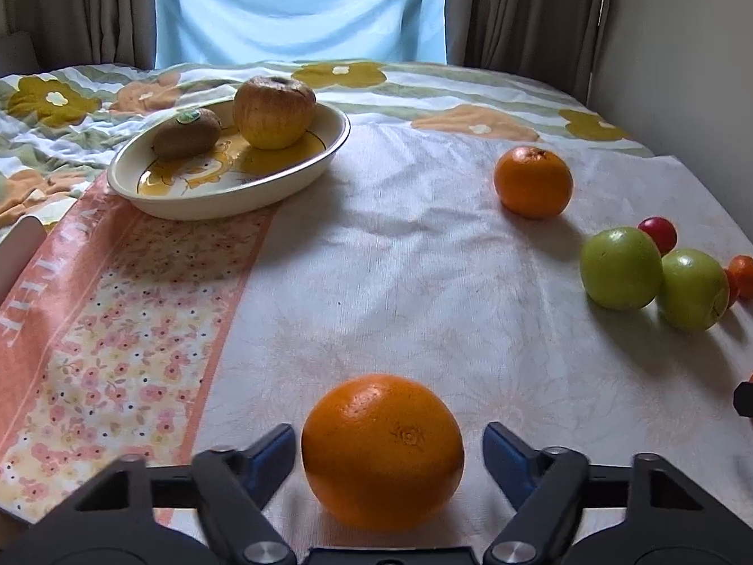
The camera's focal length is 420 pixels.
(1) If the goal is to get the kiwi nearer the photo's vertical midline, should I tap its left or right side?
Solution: Left
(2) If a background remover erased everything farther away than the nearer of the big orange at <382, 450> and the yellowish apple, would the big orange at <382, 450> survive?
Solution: Yes
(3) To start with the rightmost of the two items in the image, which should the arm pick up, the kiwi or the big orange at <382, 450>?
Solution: The big orange
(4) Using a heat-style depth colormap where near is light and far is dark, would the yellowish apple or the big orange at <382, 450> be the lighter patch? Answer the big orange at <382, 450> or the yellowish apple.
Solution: The big orange
